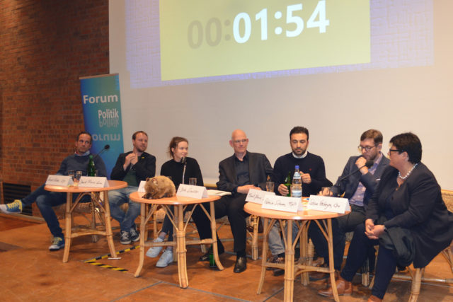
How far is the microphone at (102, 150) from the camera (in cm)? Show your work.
Edges: (98, 155), (109, 144)
Physical size across the line of sight ≈ 17.7 cm
Size in pixels = √((109 − 98)² + (155 − 144)²) = 16 px
Focal length ≈ 400 px
Distance = focal length × physical size / size in pixels = 400 × 17.7 / 16 = 442.5 cm
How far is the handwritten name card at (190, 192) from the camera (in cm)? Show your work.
Edges: (176, 190), (207, 194)
Physical size across the line of sight ≈ 24.3 cm
Size in pixels = √((207 − 176)² + (194 − 190)²) = 31 px
Distance = focal length × physical size / size in pixels = 400 × 24.3 / 31 = 313.5 cm
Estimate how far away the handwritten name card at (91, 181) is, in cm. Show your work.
Edges: (78, 182), (108, 183)
Physical size across the line of sight ≈ 27.1 cm
Size in pixels = √((108 − 78)² + (183 − 182)²) = 30 px
Distance = focal length × physical size / size in pixels = 400 × 27.1 / 30 = 361.3 cm
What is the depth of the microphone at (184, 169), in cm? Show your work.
Edges: (184, 158), (183, 183)
Physical size across the line of sight ≈ 22.6 cm
Size in pixels = √((184 − 183)² + (183 − 158)²) = 25 px
Distance = focal length × physical size / size in pixels = 400 × 22.6 / 25 = 361.6 cm
